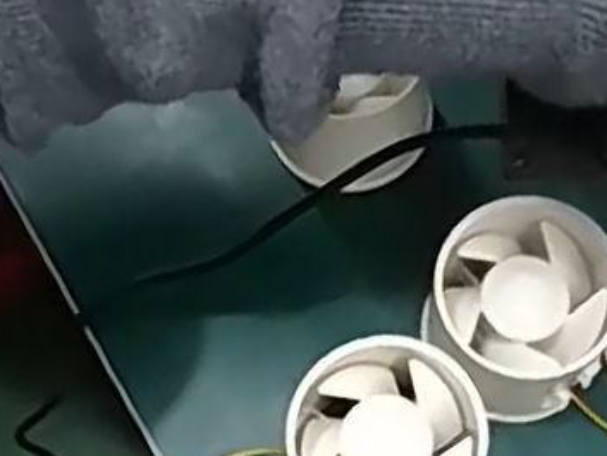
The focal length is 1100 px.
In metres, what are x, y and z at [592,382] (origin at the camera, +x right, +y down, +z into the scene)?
(0.087, 0.047, 0.329)

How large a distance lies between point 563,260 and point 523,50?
0.103m

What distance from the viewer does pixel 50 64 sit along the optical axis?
221 millimetres

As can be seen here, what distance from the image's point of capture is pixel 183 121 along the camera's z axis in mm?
377

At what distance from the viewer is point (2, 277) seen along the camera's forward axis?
1.002 m

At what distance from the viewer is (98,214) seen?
392 millimetres

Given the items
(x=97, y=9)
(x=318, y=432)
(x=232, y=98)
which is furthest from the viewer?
(x=232, y=98)

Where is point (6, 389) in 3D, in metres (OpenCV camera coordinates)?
(-0.289, 0.157, 1.099)

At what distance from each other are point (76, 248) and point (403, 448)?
0.158 metres

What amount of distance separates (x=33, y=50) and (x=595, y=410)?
0.200 metres

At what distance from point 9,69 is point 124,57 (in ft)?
0.075

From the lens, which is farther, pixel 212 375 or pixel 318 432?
pixel 212 375

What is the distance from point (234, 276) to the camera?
40.5cm

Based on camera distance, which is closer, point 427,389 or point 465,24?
point 465,24

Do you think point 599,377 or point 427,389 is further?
point 599,377

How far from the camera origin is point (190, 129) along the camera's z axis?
1.244 feet

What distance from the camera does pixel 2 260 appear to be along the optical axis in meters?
0.983

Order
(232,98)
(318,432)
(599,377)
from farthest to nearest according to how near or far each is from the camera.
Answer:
(232,98), (599,377), (318,432)

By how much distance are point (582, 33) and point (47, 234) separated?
0.776 feet

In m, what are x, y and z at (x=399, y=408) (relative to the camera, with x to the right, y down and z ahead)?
(0.026, 0.049, 0.297)

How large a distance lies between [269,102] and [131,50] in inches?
1.17

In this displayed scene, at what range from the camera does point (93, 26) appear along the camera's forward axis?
0.219 meters

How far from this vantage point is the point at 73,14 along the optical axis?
217 millimetres
